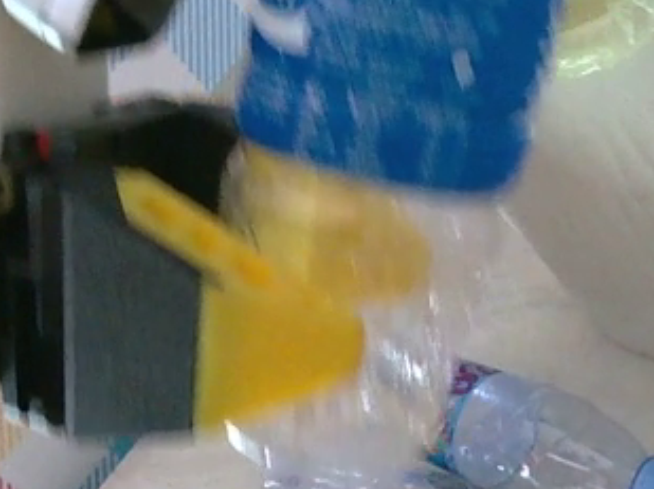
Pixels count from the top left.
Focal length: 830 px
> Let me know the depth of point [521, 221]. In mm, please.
~460 mm.
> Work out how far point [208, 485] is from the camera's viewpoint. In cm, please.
~69.0 cm.
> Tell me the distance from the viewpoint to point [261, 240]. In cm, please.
~18.7 cm.
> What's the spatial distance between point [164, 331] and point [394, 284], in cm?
~5.1 cm.
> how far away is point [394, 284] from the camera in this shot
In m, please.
~0.183 m.
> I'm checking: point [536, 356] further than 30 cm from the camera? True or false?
True.
